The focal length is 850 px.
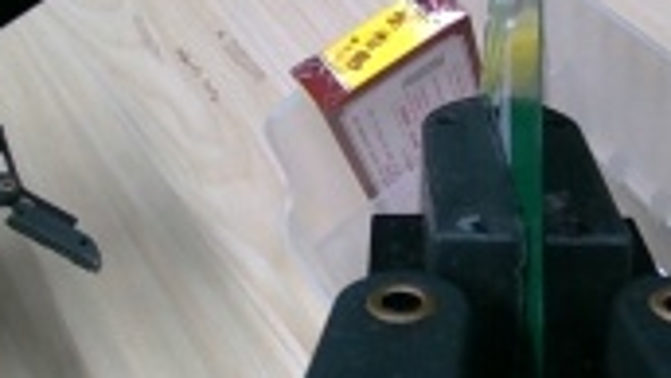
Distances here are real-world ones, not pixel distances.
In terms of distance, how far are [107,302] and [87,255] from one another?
0.251 ft

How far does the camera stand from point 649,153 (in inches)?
13.25

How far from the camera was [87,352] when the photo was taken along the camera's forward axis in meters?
0.405

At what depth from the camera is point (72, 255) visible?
0.346m

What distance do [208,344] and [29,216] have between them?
0.317ft

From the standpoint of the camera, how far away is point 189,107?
1.519 ft

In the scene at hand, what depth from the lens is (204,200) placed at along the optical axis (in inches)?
16.83

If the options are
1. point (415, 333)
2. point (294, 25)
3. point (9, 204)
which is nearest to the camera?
point (415, 333)

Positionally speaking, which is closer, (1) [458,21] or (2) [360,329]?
(2) [360,329]

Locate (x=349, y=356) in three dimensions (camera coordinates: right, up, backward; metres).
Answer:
(0.001, -0.013, -0.066)

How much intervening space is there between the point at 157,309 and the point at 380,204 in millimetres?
136

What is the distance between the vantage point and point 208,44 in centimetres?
48.3

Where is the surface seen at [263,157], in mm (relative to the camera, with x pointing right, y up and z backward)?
(-35, 16, -431)

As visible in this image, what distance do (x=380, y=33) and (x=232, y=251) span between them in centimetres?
16.4

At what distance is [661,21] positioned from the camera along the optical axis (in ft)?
1.314

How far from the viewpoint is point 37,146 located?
0.481m

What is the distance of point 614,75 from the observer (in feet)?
1.057

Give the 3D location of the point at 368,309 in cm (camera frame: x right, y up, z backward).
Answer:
(0.3, -1.0, -7.1)

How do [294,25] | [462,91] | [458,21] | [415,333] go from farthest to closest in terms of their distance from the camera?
1. [294,25]
2. [462,91]
3. [458,21]
4. [415,333]

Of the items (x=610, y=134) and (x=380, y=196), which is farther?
(x=610, y=134)

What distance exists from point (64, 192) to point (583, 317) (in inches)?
16.30

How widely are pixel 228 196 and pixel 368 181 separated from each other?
12.8cm
